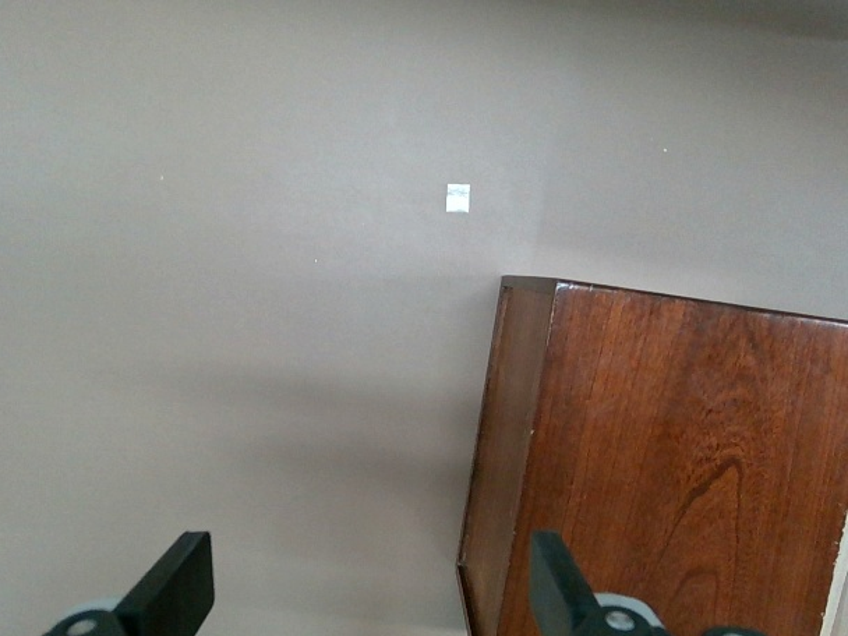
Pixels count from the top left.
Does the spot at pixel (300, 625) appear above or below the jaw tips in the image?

The spot at pixel (300, 625) appears below the jaw tips in the image.

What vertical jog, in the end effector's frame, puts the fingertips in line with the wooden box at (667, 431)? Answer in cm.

Go 2.5 cm down.

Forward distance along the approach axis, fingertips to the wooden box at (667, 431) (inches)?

About 9.2 in along the axis.

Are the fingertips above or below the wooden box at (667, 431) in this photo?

The fingertips appear below the wooden box at (667, 431) in the photo.

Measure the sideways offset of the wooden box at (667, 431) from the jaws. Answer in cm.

Something like 20.3 cm right.

